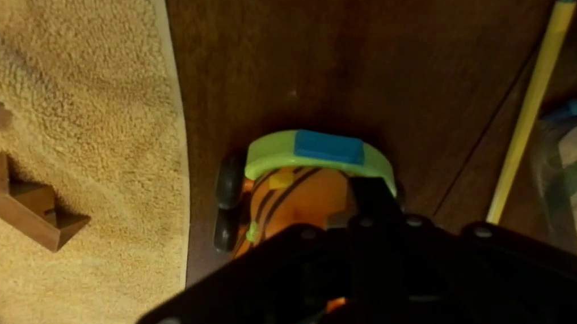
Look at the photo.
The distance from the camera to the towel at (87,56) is 18.1 cm.
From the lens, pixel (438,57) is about 18.0 cm away.
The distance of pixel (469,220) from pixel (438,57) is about 12.1 cm.
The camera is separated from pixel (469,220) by 25.6 cm.
